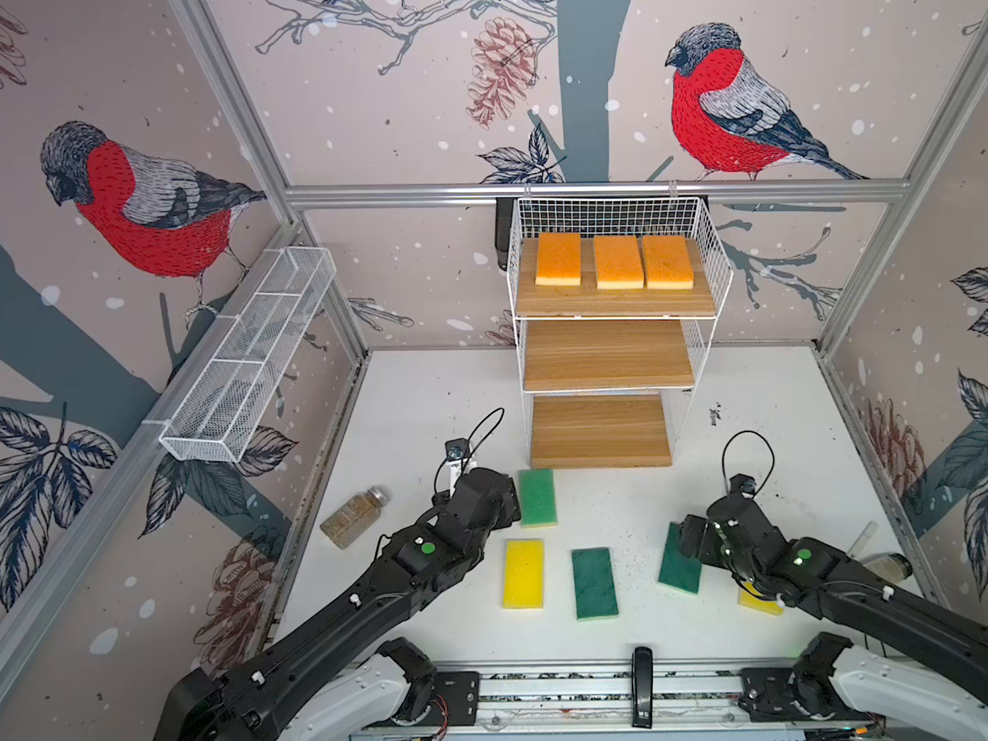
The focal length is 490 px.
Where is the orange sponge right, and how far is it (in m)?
(667, 264), 0.747 m
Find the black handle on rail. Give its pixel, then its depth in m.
(641, 661), 0.750 m
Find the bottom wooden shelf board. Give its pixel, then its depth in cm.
(568, 432), 106.0 cm
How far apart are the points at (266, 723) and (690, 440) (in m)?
0.853
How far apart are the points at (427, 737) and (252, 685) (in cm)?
40.0
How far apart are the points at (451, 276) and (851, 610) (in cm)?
96.5
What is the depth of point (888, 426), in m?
1.034
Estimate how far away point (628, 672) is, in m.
0.772
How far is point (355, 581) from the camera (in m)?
0.521
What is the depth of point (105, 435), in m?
0.607
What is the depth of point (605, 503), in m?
0.960
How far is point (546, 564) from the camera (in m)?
0.883
